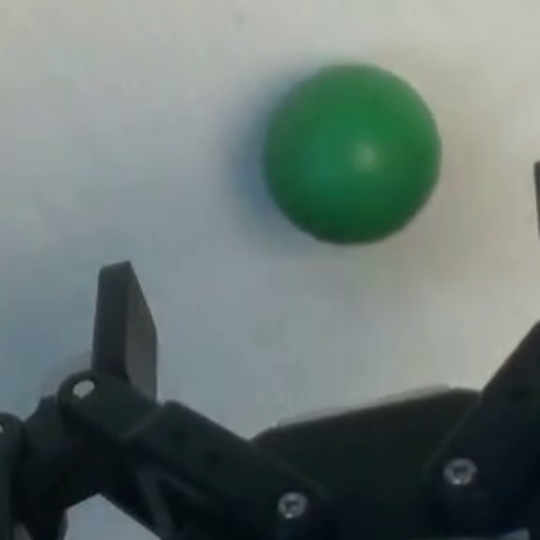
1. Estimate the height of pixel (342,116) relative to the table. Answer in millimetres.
Roughly 34 mm
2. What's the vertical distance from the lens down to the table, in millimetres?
Roughly 294 mm
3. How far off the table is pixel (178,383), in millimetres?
Roughly 0 mm
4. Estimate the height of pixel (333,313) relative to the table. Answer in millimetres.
Roughly 0 mm
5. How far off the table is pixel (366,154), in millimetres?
Roughly 40 mm
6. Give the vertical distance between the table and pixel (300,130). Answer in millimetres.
Roughly 31 mm
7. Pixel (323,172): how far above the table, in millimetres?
Roughly 39 mm
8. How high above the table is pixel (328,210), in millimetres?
Roughly 39 mm
